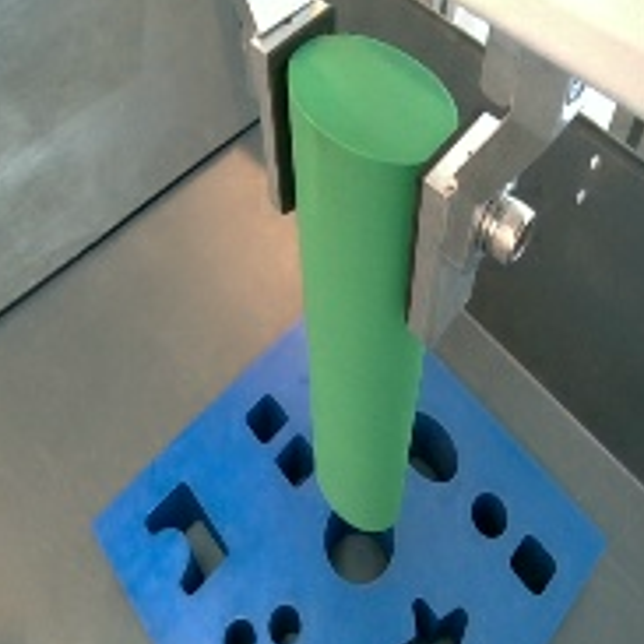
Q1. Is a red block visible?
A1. no

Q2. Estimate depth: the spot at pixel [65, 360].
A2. approximately 454 mm

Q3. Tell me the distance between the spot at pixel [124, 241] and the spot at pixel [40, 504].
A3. approximately 196 mm

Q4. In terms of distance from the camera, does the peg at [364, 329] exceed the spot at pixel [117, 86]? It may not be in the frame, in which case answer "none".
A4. no

